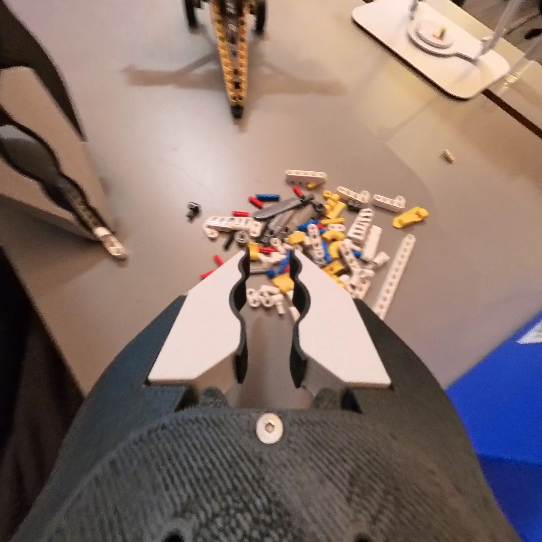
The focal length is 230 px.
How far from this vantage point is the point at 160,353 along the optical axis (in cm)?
7.0

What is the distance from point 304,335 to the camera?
77 mm

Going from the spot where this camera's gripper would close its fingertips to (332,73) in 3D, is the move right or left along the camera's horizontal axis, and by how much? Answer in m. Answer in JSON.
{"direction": "right", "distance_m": 0.083}

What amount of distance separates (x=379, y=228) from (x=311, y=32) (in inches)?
12.79

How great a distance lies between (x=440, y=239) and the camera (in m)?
0.233

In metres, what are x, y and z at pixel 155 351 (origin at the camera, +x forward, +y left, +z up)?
(0.071, 0.036, -0.025)

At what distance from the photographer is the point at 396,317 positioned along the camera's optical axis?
19.8 cm

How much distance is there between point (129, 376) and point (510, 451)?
15.4cm

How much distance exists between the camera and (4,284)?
20.8cm

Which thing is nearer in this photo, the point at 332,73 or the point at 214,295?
the point at 214,295

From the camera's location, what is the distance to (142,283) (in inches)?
7.11

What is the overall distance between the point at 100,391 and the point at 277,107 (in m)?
0.309

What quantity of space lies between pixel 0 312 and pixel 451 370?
0.384 metres

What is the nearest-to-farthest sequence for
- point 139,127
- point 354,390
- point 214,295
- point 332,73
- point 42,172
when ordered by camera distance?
point 354,390 < point 214,295 < point 42,172 < point 139,127 < point 332,73

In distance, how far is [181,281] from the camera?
18.5cm

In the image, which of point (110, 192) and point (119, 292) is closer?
point (119, 292)

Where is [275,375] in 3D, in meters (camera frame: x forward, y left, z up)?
(0.171, -0.004, -0.078)

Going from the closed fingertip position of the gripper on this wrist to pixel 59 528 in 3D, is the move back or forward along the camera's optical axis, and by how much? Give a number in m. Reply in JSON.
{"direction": "back", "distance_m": 0.115}

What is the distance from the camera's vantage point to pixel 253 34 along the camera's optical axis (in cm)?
30.8

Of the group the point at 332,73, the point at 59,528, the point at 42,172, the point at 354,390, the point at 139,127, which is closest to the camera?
the point at 59,528

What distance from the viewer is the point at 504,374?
0.510 ft

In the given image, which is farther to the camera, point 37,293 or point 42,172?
point 42,172

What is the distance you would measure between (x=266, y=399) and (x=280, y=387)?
0.042ft

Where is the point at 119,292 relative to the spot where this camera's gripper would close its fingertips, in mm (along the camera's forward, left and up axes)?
(23, 117, -31)

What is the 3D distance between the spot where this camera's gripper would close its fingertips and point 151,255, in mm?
106

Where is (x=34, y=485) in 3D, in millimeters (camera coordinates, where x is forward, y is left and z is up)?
(185, 193, -175)

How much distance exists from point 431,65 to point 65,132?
461mm
